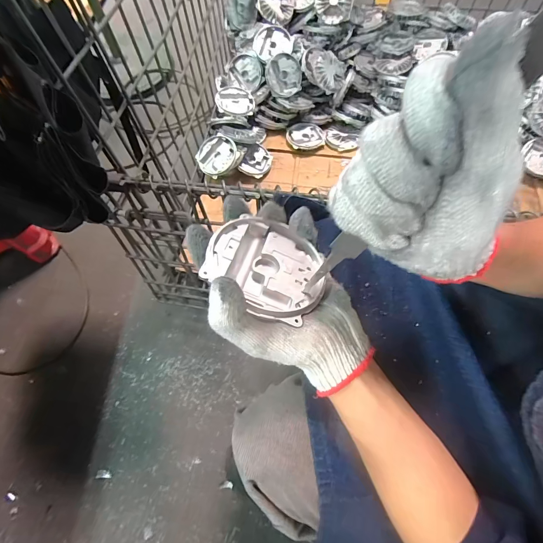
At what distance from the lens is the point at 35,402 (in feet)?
2.605

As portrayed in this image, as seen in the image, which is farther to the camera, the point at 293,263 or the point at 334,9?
the point at 334,9

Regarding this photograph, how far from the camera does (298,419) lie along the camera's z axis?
0.305 metres

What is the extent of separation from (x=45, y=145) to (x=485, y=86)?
34.8 centimetres

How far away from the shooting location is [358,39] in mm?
1021

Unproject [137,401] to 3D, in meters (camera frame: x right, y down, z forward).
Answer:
(-0.326, 0.315, 0.786)

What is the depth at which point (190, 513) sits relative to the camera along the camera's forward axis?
0.683 m

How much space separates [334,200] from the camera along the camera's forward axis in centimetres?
21.1

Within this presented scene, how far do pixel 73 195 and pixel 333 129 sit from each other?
2.657 ft

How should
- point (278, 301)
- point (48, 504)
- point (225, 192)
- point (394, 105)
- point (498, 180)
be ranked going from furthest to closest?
point (394, 105) → point (48, 504) → point (225, 192) → point (278, 301) → point (498, 180)

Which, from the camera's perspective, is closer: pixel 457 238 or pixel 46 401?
pixel 457 238

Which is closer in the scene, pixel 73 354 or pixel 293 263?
pixel 293 263

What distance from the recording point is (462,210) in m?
0.179

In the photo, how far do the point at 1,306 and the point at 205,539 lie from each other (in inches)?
32.37

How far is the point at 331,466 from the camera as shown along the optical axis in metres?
0.291

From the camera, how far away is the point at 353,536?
28.9 cm

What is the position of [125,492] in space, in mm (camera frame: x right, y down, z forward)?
(-319, 480, 702)

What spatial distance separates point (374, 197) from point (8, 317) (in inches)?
42.76

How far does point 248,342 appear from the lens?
0.815 ft

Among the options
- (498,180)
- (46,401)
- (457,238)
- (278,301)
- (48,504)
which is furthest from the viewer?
(46,401)

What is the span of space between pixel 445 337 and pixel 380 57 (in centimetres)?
99.3

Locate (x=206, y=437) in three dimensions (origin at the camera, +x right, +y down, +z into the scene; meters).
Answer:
(-0.152, 0.388, 0.756)

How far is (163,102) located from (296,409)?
676mm
